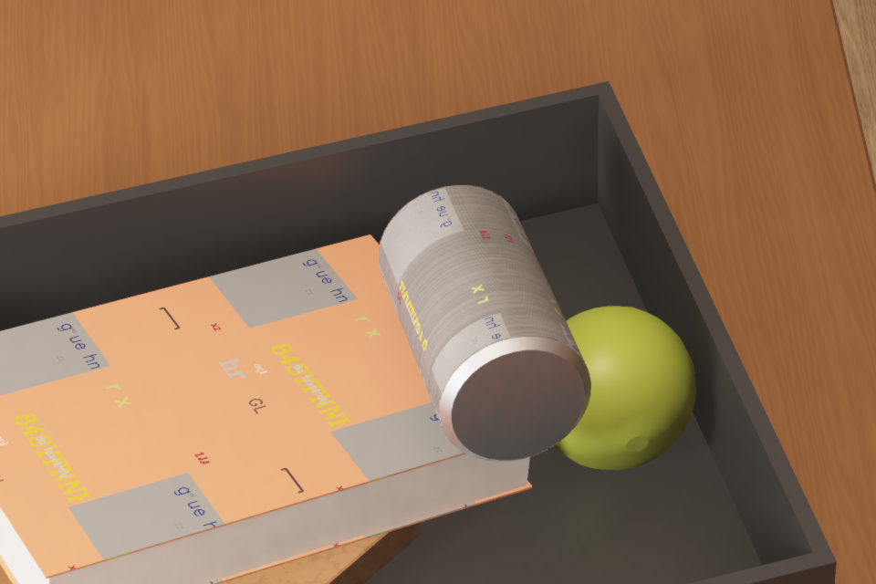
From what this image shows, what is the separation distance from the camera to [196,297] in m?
1.462

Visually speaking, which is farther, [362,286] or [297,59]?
[297,59]

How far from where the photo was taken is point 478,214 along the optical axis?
141.8 centimetres

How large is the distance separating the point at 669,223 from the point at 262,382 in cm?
19.8

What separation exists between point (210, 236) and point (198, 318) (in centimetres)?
7.2

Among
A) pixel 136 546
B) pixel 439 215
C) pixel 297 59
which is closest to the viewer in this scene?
pixel 136 546

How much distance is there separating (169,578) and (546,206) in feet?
1.030

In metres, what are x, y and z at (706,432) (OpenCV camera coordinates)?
(0.121, 0.063, 1.459)

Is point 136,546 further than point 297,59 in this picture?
No

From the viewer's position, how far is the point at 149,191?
1.483 m

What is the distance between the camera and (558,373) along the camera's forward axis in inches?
53.44

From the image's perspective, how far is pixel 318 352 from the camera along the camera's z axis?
1436 millimetres

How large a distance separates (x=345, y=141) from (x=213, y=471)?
0.669ft

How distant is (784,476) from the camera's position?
4.446 ft

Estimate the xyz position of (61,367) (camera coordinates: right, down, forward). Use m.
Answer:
(-0.164, 0.033, 1.415)

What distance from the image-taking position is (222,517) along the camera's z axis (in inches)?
52.89

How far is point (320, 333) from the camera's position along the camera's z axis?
56.99 inches

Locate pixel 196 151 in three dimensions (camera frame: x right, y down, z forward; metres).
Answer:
(-0.119, -0.070, 1.608)

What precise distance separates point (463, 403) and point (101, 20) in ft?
1.360

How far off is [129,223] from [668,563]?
0.964 feet

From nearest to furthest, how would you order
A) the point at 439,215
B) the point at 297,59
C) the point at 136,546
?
the point at 136,546, the point at 439,215, the point at 297,59

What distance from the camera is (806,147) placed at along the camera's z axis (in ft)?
5.233
